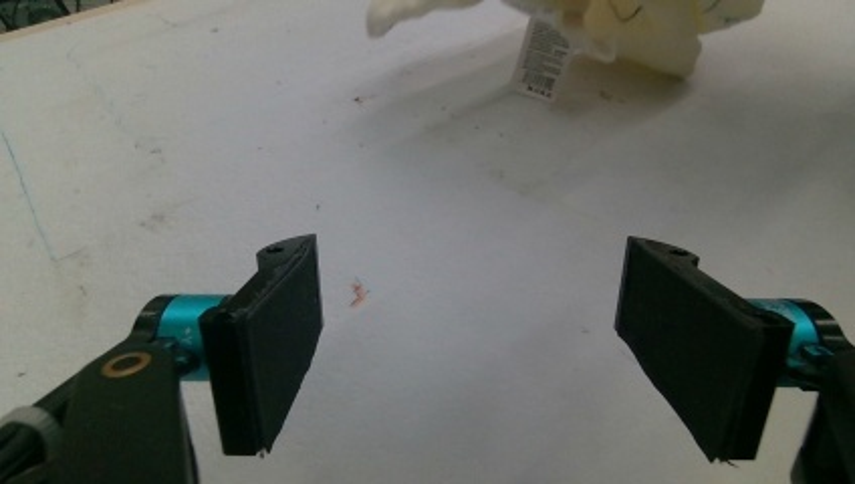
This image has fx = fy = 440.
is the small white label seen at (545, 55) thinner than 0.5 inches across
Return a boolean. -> false
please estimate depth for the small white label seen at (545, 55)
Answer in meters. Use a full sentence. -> The z-distance from the camera to the small white label seen at (545, 55) is 0.256 meters.
